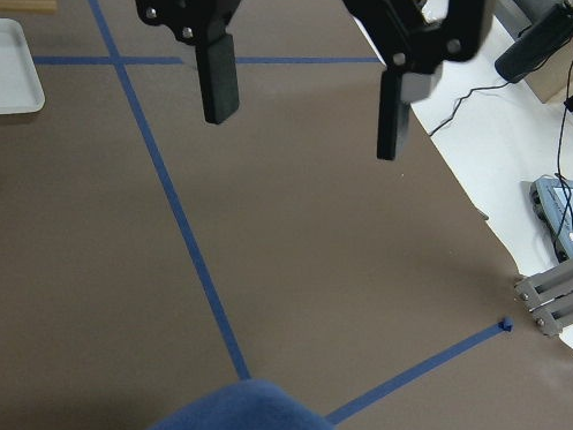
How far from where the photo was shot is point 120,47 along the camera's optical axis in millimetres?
560

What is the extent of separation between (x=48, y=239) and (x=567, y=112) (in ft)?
4.002

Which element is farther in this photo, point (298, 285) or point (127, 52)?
point (127, 52)

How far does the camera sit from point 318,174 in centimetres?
60.2

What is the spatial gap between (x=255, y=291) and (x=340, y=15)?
19.67 inches

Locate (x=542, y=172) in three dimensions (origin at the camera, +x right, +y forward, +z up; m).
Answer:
(0.500, 1.049, 0.084)

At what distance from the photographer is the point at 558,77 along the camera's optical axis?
3.858ft

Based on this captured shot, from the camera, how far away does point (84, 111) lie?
0.499 meters

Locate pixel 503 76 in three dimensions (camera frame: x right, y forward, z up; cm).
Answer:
(48.4, 118.7, 30.9)

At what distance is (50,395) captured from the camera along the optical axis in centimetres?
36.8

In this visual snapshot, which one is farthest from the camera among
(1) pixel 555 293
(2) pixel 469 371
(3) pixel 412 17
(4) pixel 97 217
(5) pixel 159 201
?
(1) pixel 555 293

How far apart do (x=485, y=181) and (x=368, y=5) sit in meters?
0.799

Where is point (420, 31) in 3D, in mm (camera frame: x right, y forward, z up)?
(53, 208, 72)

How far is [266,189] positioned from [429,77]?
348 mm

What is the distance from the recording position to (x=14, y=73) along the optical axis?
1.587 feet

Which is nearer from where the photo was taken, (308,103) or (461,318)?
(461,318)

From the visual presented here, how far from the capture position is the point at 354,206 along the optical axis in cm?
60.2

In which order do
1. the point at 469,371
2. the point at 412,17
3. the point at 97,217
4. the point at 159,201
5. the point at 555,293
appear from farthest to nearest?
the point at 555,293, the point at 469,371, the point at 159,201, the point at 97,217, the point at 412,17

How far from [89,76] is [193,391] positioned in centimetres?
31.9

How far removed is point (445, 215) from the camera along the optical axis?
670 mm

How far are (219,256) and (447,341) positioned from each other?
0.258 meters

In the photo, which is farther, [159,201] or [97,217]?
[159,201]

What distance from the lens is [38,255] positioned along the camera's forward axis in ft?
1.352
